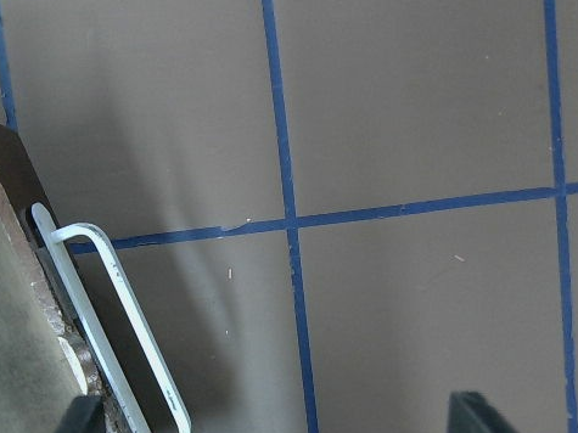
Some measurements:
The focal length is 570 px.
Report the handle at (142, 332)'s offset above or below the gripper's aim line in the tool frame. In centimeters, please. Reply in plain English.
The up/down move of the end effector in its own frame that lines it up with the handle at (142, 332) is 4.2cm down.
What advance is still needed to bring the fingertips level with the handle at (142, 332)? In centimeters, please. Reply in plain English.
Moving straight along its axis, the tool tip reaches the level of the handle at (142, 332) after 19.6cm.
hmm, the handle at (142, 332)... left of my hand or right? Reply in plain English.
Relative to the end effector, the handle at (142, 332) falls on the left.
